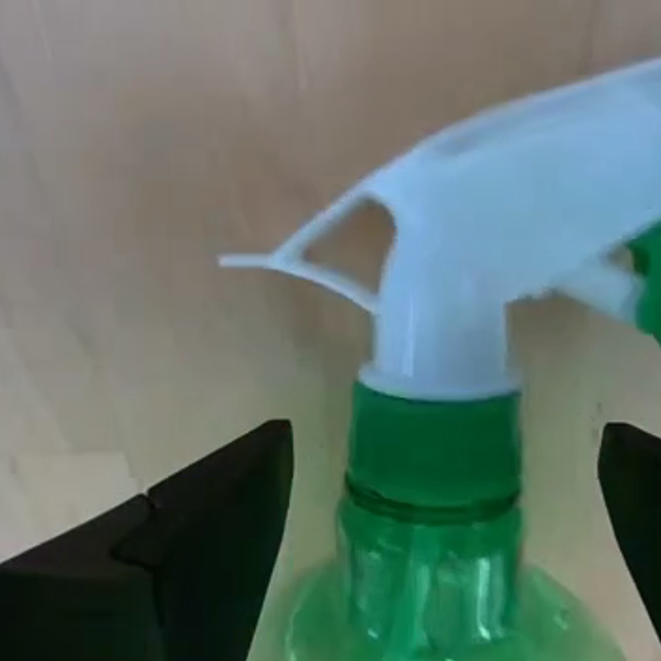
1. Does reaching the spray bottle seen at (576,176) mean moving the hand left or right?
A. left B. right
B.
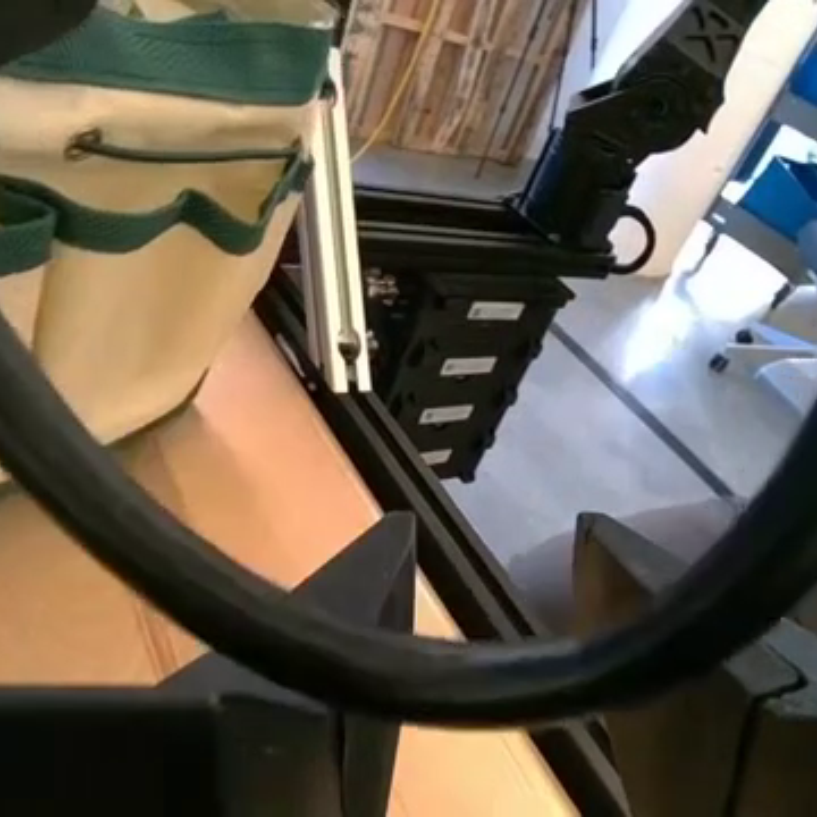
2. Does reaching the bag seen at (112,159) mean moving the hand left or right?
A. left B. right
A.
